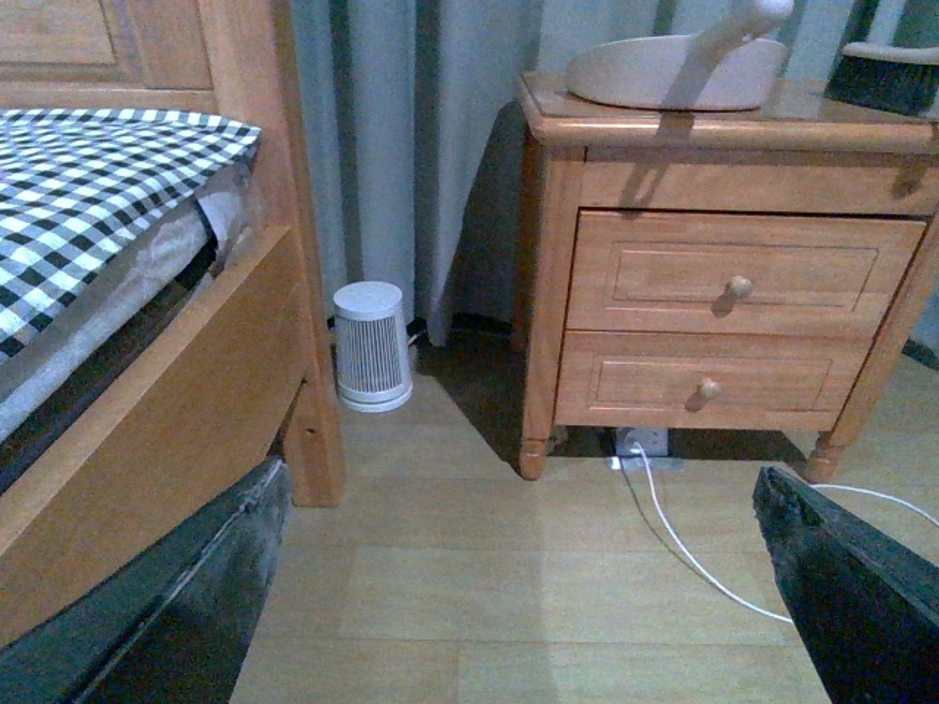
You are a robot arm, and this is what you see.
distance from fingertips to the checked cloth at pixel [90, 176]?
15.1 in
